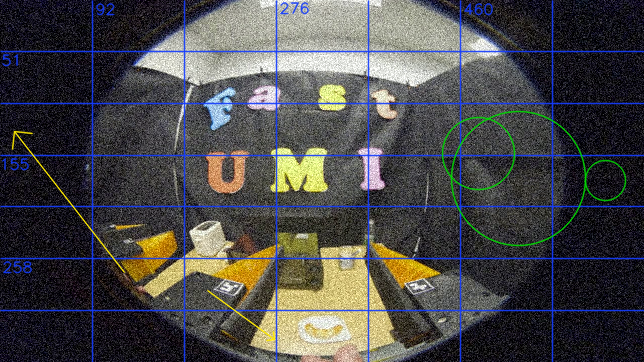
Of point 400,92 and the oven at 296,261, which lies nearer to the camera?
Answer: The oven at 296,261, by the look of it.
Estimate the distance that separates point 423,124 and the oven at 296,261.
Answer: That's roughly 137.7 cm.
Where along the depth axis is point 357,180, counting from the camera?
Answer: Estimated at 102.5 cm.
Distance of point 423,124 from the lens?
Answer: Roughly 105.1 cm.
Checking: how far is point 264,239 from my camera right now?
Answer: It's about 59.7 cm away.
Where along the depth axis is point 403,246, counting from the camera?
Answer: It's 107.1 cm away.
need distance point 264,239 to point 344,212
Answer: That's roughly 56.1 cm.
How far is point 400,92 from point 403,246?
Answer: About 148.2 cm, straight-line.
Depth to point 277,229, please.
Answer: That's 97.4 cm.
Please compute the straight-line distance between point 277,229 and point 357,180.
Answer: About 62.5 cm, straight-line.
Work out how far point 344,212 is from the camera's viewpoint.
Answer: It's about 100.9 cm away.
